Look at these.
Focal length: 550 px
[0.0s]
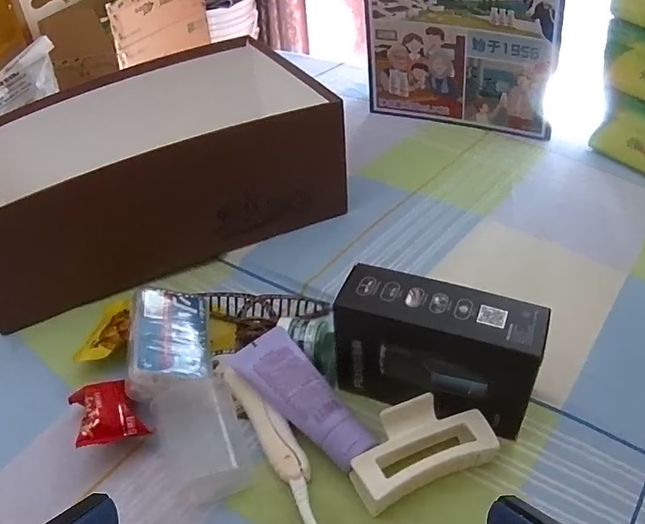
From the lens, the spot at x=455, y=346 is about 31 cm away.
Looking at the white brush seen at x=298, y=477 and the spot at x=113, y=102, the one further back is the spot at x=113, y=102.
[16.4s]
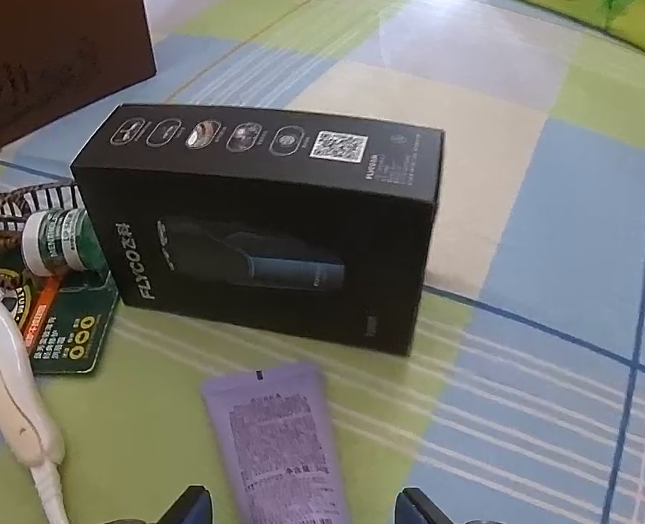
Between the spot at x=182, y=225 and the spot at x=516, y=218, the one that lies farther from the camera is the spot at x=516, y=218.
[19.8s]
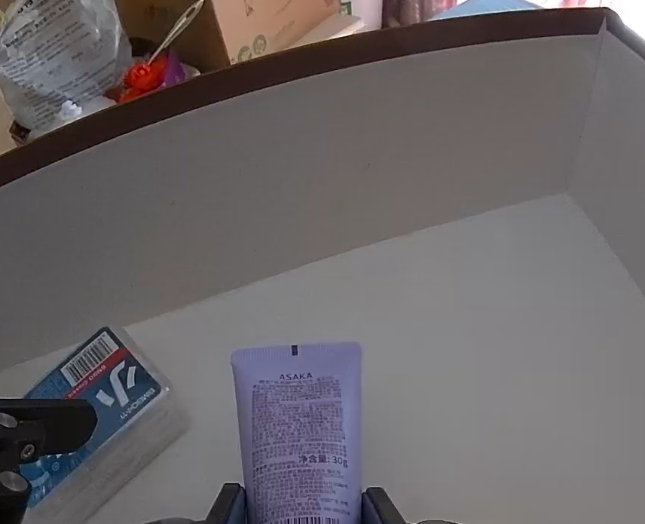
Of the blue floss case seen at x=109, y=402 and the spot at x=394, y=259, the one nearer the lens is the blue floss case seen at x=109, y=402.
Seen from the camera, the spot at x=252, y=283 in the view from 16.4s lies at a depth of 21 cm.
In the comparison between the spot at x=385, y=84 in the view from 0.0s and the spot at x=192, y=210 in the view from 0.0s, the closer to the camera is the spot at x=192, y=210 in the view from 0.0s.
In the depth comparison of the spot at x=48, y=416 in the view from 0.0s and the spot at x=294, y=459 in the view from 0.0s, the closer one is the spot at x=294, y=459 in the view from 0.0s.
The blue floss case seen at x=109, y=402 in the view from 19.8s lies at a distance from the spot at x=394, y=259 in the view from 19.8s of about 15 cm.
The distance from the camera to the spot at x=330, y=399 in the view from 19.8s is 14 cm.
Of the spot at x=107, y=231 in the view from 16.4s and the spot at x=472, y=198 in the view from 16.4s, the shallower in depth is the spot at x=107, y=231 in the view from 16.4s.
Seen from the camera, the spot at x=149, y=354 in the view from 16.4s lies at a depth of 22 cm.
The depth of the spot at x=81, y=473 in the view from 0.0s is 33 cm.
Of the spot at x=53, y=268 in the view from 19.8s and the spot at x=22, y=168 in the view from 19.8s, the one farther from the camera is the spot at x=53, y=268 in the view from 19.8s.
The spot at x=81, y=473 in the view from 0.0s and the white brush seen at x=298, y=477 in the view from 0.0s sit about 15 cm from each other.
